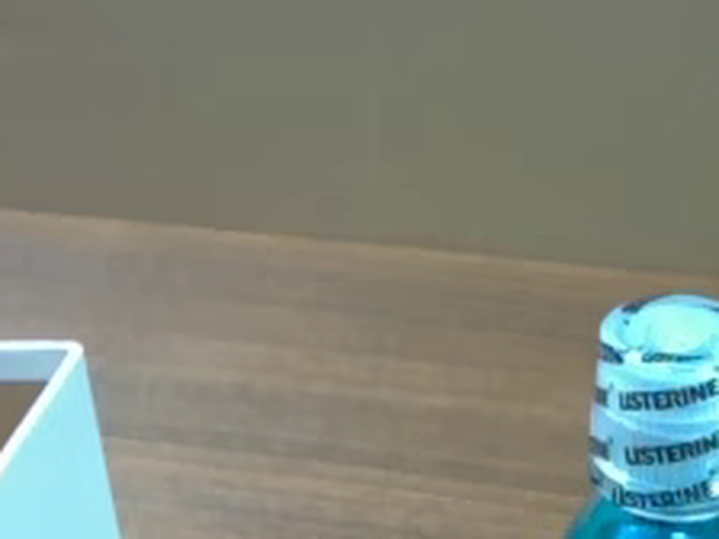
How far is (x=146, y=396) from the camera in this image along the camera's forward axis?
517 millimetres

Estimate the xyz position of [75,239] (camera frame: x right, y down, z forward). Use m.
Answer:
(-0.165, -0.018, 0.694)

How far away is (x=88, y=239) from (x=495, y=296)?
261mm

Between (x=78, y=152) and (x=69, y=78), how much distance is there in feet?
0.155

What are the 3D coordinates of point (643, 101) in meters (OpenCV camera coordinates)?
(0.159, -0.095, 0.570)

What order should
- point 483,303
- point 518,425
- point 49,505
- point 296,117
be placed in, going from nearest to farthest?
point 49,505, point 518,425, point 483,303, point 296,117

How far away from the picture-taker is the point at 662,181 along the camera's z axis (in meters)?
0.586

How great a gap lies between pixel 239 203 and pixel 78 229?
102 mm

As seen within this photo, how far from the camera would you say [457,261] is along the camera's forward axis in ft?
2.086

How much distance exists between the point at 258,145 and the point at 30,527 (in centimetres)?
38.2

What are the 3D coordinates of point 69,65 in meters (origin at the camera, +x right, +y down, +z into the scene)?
(-0.166, -0.121, 0.682)

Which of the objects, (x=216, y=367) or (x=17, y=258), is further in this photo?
(x=17, y=258)

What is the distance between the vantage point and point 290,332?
565mm

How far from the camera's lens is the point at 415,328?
560 millimetres

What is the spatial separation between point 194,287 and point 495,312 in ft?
0.562

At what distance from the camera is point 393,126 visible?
0.628m

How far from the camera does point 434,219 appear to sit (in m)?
0.646

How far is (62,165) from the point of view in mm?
716

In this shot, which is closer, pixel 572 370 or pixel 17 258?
pixel 572 370

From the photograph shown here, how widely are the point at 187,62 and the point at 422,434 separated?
29.8cm

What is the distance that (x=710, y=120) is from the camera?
0.560 metres

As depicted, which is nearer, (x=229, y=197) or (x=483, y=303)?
(x=483, y=303)

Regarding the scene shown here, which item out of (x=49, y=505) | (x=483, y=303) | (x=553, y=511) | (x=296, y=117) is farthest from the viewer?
(x=296, y=117)
